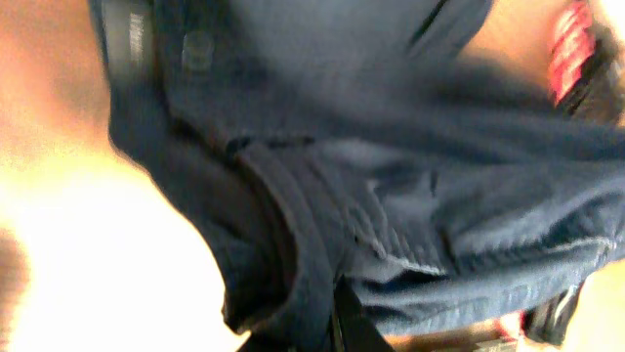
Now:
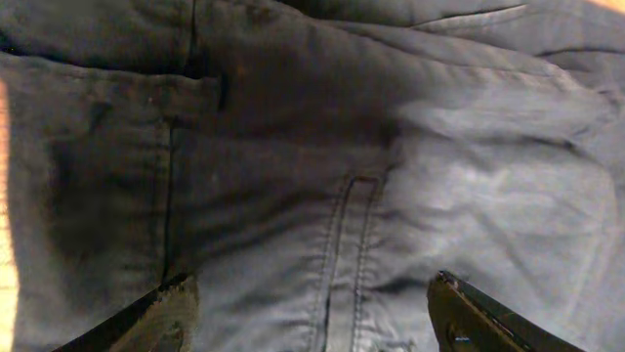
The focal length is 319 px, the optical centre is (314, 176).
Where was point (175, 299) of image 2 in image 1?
on the gripper
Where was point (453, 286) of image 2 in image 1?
on the gripper
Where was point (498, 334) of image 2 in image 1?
on the gripper
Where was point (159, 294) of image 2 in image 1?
on the gripper
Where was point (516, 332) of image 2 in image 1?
on the gripper
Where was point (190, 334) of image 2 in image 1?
on the gripper
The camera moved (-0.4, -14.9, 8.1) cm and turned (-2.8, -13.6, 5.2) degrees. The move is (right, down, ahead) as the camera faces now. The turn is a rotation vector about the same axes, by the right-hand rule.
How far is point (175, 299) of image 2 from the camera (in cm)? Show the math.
In image 1: it moves with the camera, so can't triangulate
Estimated depth ≈ 8.2 cm
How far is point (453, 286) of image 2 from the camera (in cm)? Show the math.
In image 1: it moves with the camera, so can't triangulate
Estimated depth ≈ 8.3 cm
